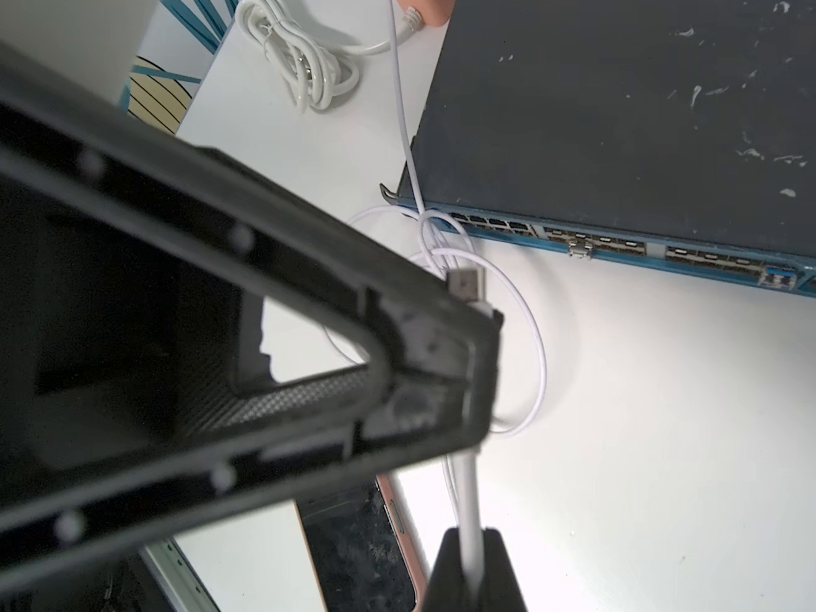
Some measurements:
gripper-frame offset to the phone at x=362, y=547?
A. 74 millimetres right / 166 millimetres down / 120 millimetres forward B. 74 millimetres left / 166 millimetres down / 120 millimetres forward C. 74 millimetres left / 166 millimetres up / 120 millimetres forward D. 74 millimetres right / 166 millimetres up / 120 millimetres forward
B
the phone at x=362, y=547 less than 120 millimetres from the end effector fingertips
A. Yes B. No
B
